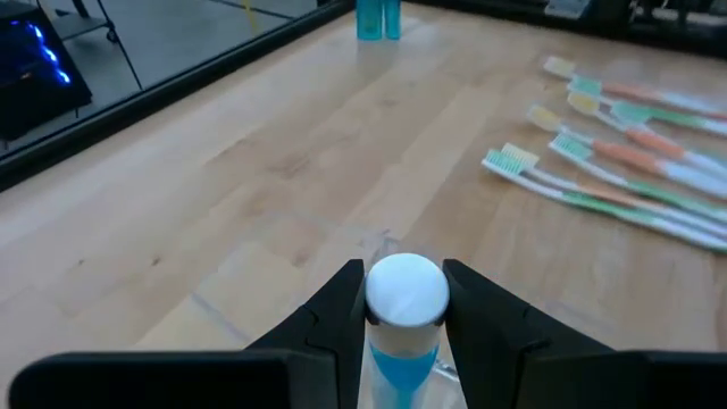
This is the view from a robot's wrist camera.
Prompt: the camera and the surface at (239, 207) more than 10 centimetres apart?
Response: Yes.

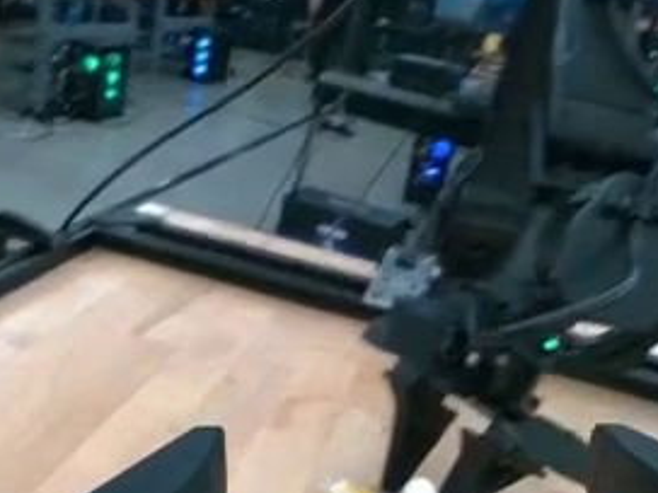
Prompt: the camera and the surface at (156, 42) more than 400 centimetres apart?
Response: Yes.

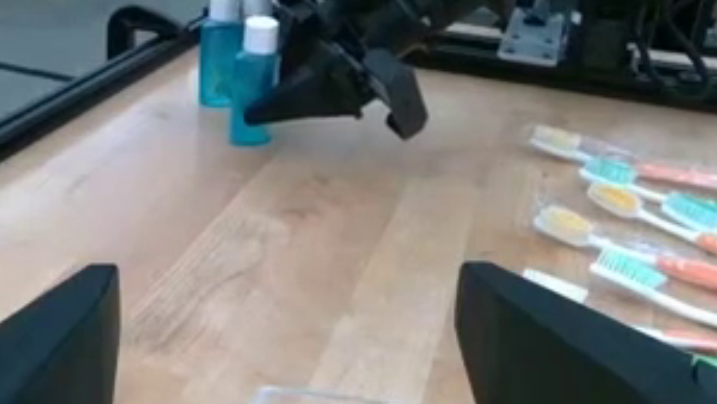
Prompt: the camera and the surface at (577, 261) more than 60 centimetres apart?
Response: No.

